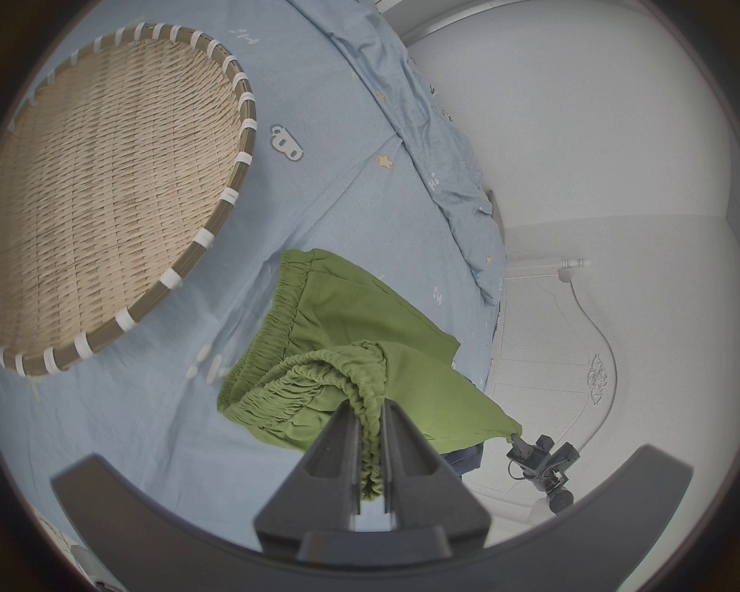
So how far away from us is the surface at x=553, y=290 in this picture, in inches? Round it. ~35 in
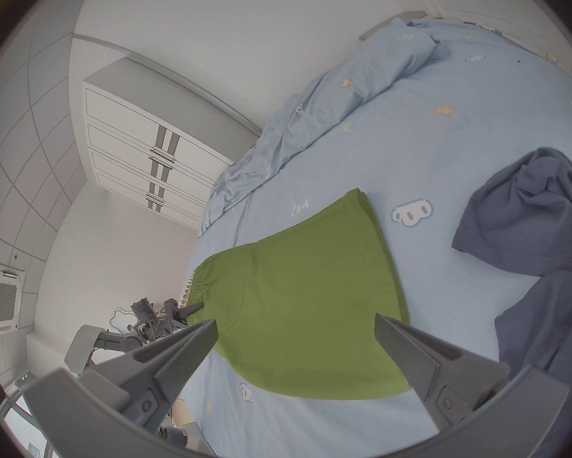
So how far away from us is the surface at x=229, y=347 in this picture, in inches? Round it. ~11 in
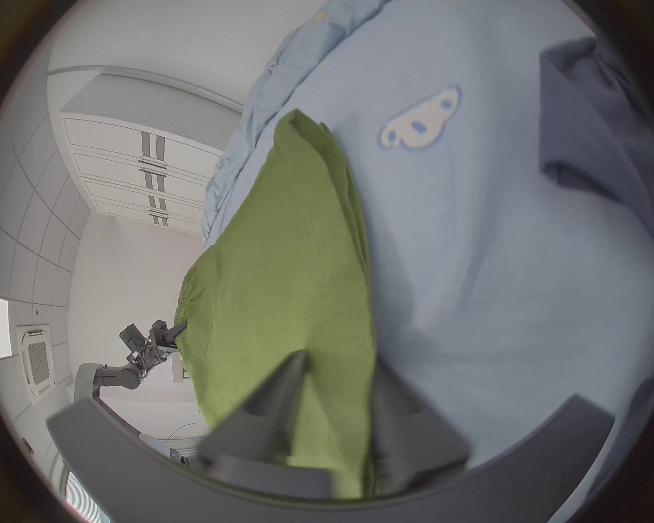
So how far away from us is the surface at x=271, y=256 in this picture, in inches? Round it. ~5 in
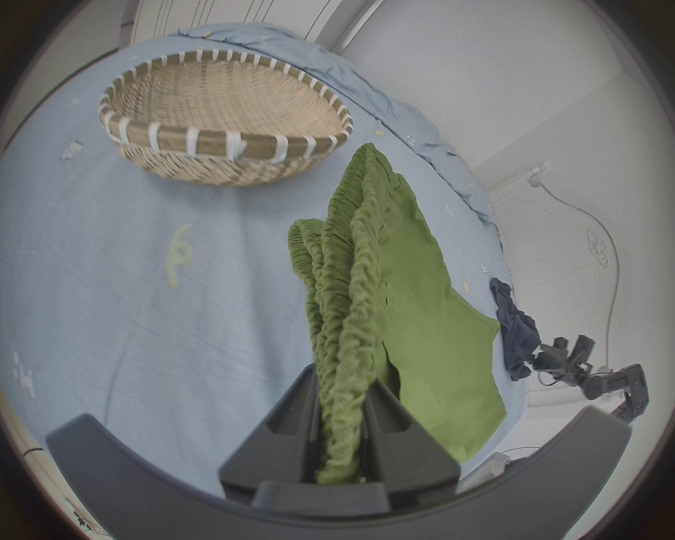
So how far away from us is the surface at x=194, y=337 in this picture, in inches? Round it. ~4 in
